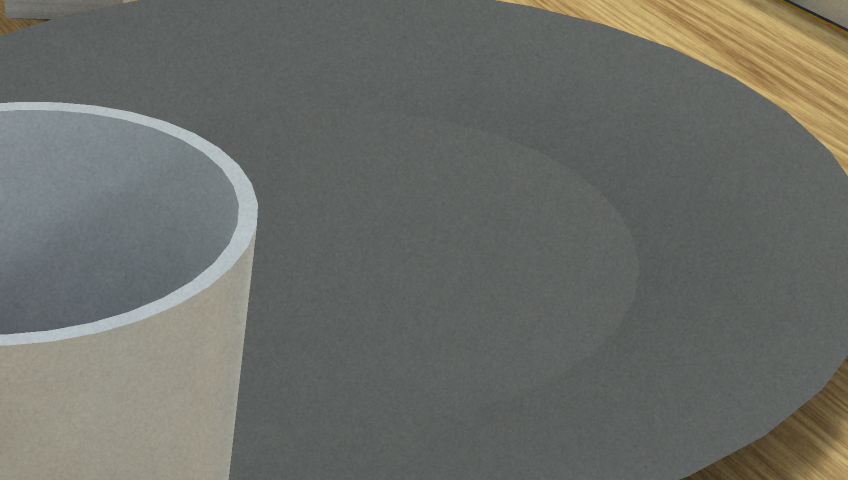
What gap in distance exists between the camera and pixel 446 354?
539 millimetres

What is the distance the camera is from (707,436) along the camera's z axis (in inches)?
19.53

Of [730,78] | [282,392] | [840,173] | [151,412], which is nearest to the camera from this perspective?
[151,412]

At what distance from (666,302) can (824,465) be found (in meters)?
0.061

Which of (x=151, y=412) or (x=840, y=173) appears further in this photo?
(x=840, y=173)

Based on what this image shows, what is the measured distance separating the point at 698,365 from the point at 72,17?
0.223 metres

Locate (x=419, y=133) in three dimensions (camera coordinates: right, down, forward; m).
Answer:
(-0.001, -0.028, 0.630)

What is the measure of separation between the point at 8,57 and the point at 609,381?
20.5 centimetres

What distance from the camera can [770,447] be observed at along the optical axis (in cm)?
51.8

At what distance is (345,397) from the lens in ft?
1.718

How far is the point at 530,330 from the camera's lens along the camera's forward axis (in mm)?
549

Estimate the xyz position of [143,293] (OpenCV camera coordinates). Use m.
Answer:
(-0.048, 0.009, 0.420)

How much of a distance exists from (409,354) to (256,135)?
110 mm

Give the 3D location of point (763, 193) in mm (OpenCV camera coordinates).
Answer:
(82, -11, 590)

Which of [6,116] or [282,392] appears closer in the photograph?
[6,116]

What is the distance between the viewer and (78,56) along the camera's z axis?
25.41 inches

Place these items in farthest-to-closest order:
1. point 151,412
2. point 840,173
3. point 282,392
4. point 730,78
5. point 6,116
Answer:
point 730,78
point 840,173
point 282,392
point 6,116
point 151,412

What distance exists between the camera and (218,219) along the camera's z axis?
1.307ft

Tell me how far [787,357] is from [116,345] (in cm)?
20.9

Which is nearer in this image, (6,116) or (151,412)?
(151,412)

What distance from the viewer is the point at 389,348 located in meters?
0.541

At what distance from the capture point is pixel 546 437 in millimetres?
500

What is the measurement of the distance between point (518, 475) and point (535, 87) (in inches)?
7.04
